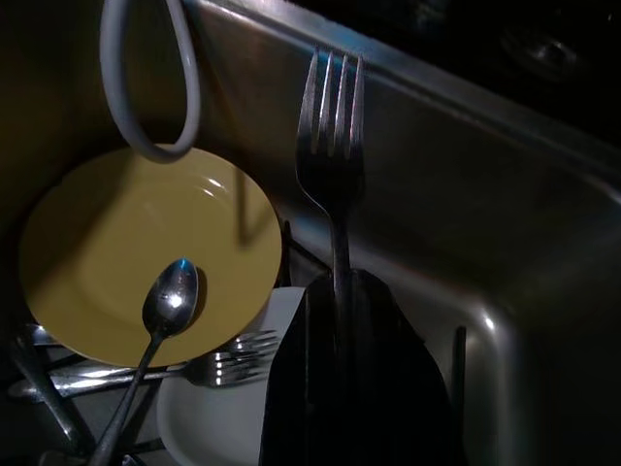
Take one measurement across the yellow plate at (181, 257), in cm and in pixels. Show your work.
True size ≈ 20.7 cm
Endpoints: (19, 257), (279, 257)
Size in the image = 279 − 19 = 260 px
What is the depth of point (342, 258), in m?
0.10
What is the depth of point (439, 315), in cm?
40.0
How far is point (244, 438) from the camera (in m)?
0.29
